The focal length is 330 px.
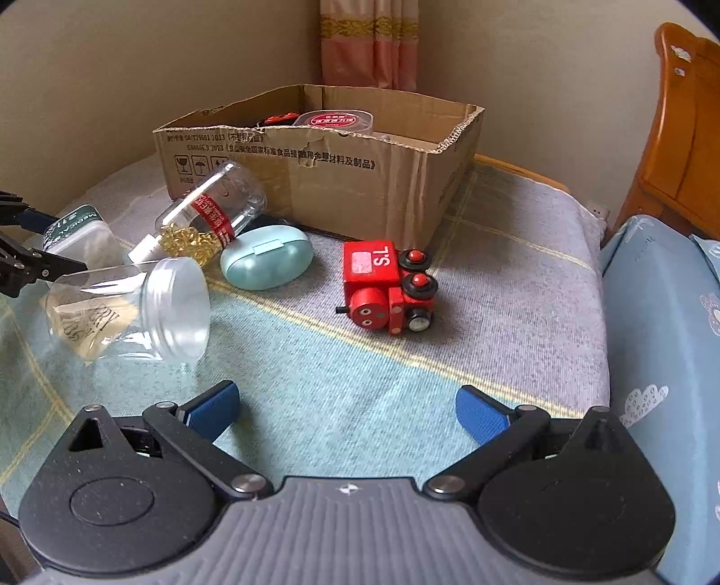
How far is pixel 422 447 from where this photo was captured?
0.137 meters

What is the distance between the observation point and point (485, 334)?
18.2 centimetres

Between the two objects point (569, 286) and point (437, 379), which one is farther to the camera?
point (569, 286)

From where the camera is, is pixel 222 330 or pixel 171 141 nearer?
pixel 222 330

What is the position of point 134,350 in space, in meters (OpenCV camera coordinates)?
(-0.103, 0.020, 0.137)

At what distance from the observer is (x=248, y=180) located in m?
0.205

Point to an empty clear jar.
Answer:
(131, 308)

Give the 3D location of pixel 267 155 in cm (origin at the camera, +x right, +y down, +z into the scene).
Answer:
(-5.6, -10.6, 21.0)

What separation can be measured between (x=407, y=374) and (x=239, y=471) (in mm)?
115

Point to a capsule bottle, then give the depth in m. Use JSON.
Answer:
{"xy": [203, 221], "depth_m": 0.183}

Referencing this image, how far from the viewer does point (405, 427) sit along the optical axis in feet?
0.472

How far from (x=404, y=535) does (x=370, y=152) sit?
0.186m

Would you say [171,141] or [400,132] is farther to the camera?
[400,132]

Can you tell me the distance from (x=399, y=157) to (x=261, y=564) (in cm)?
18.8

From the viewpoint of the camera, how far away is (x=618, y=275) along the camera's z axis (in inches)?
24.99

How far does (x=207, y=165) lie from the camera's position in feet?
0.784

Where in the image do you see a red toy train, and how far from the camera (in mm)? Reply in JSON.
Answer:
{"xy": [387, 284], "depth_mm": 171}

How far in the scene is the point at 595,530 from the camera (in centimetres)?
3.4

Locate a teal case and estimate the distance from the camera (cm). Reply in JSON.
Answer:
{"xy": [268, 257], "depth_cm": 19.2}

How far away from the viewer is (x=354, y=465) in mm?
131

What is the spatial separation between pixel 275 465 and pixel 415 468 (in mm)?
59

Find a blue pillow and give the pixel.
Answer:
(661, 360)
